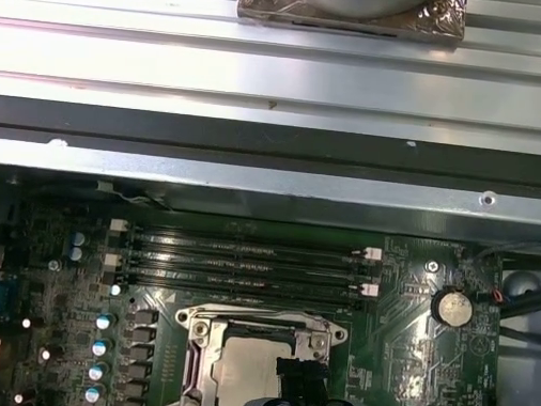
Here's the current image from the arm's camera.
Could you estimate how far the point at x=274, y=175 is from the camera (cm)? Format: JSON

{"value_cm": 11.4}

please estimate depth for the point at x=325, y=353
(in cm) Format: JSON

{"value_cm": 24.8}

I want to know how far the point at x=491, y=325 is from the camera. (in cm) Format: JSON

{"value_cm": 25.4}

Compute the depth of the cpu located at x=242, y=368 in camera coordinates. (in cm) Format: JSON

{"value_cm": 24.4}

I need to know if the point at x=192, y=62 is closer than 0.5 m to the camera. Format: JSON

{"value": true}

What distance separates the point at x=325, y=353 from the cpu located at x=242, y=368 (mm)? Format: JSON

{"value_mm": 50}

